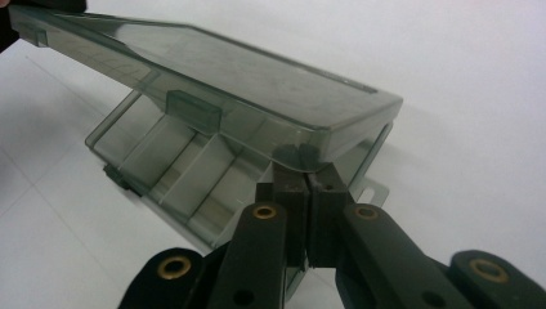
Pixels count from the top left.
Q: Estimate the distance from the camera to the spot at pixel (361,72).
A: 247 millimeters
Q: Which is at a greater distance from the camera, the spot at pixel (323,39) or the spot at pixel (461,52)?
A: the spot at pixel (323,39)
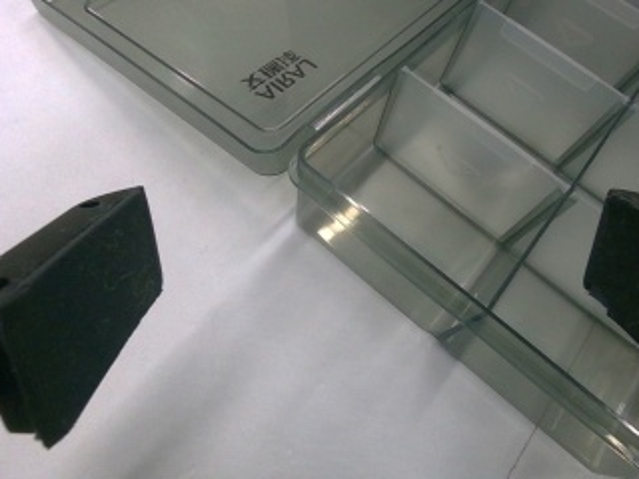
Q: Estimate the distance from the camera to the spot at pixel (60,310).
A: 65 millimeters
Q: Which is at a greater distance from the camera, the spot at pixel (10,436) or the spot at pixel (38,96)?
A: the spot at pixel (38,96)
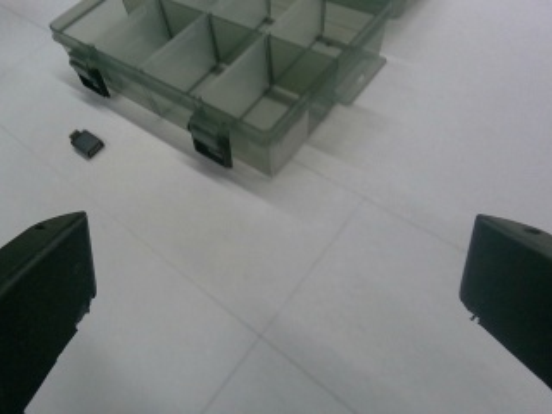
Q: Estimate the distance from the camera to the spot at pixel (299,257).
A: 195 millimeters
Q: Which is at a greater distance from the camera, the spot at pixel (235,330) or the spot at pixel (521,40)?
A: the spot at pixel (521,40)
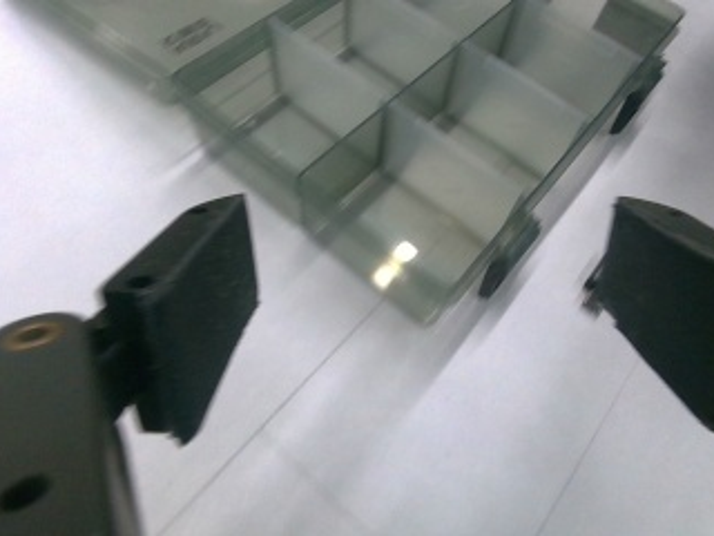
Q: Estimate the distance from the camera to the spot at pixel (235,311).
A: 102 millimeters
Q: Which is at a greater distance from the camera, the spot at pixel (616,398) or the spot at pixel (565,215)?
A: the spot at pixel (565,215)
